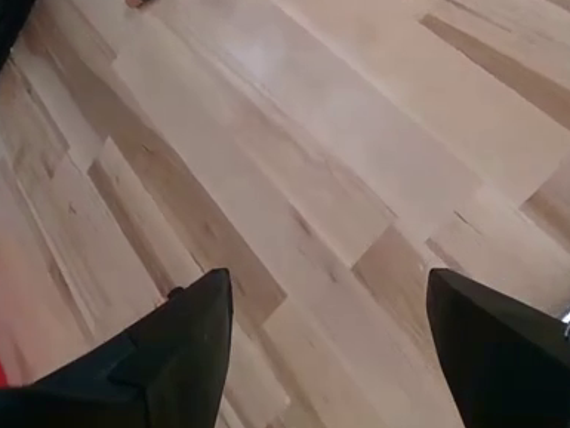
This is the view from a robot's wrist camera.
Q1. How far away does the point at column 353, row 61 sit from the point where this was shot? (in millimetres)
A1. 300 mm

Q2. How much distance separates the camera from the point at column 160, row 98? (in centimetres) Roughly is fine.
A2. 40 cm

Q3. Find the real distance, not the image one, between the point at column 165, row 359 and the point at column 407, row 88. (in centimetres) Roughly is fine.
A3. 25 cm

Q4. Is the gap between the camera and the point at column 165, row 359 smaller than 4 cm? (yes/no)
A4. no

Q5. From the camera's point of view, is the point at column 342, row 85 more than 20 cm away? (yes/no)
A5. yes

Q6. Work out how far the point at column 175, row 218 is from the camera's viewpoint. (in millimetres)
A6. 378 mm

